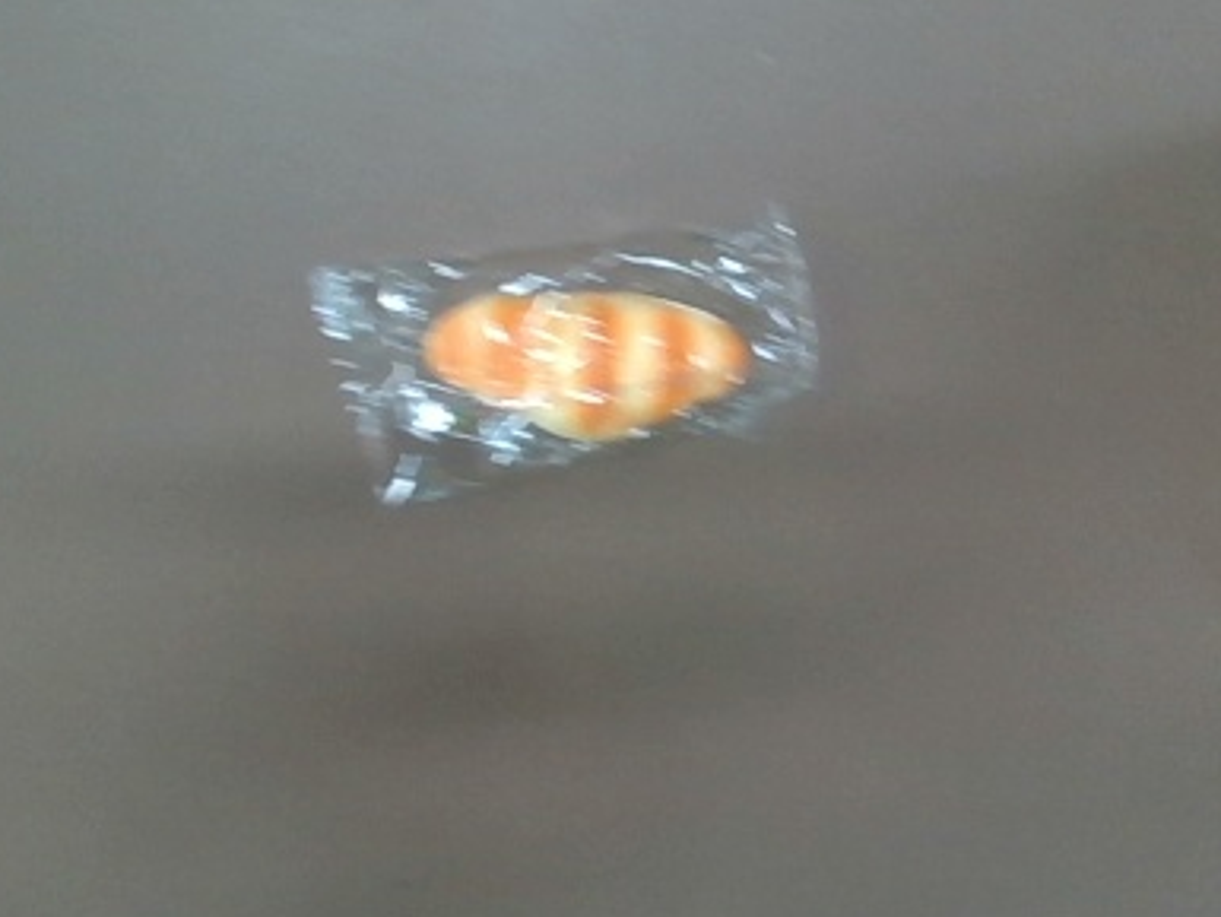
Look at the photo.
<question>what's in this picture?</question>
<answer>a blurry shot of an orange and pale yellow striped oval thing, like a bread roll, in a clear plastic wrapper on a plain grey-brown surface.</answer>
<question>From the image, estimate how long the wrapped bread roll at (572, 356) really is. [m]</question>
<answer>0.197</answer>
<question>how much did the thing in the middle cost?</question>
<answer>can't tell from the photo</answer>
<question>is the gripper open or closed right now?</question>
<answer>i can't tell, since no part of the gripper is in view.</answer>
